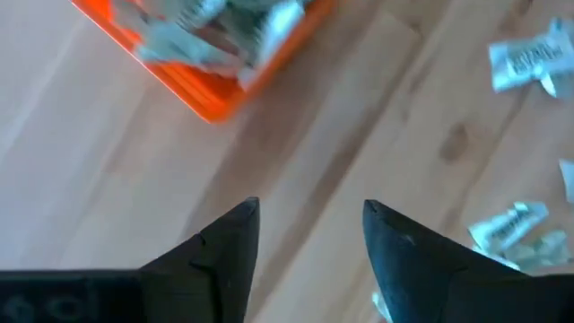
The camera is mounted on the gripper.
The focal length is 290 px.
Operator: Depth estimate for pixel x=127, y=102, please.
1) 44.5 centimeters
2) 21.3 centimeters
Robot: 2)
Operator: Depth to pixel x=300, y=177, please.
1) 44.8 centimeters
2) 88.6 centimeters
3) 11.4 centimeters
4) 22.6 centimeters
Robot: 4)
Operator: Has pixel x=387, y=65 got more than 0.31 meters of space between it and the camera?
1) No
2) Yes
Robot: 1)
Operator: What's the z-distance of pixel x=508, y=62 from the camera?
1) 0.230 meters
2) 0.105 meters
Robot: 1)
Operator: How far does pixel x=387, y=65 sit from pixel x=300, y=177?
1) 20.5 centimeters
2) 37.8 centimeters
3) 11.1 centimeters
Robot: 3)
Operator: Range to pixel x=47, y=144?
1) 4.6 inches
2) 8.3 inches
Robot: 2)
